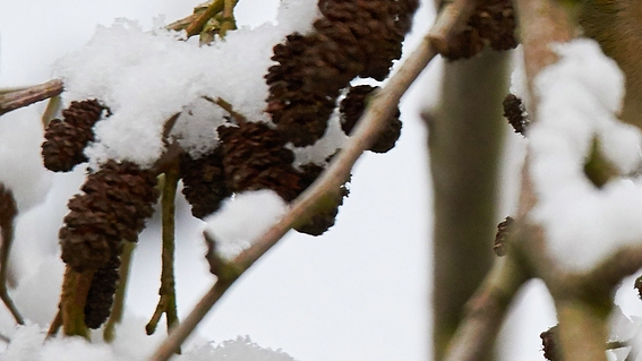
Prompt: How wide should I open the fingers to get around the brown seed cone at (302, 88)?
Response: 12 millimeters

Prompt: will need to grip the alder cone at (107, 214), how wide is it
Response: 11 millimeters

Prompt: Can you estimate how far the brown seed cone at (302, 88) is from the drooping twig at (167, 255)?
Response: 35 millimeters

